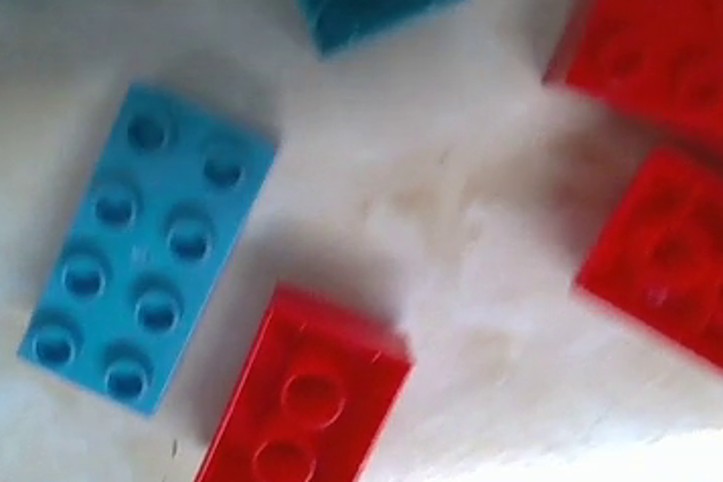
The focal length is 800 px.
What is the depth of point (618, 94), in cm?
15.5
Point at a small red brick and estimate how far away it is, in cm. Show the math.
Pixel: (296, 416)
Endpoints: (233, 390), (371, 448)
Span in pixels = sqrt((371 - 233)^2 + (448 - 390)^2) = 150 px
Real span ≈ 3.1 cm
Distance = focal length * real span / span in pixels = 800 * 3.1 / 150 = 16.5 cm
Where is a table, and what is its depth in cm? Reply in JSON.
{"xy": [501, 365], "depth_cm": 18.5}
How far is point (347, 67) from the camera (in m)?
0.172
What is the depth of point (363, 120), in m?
0.174
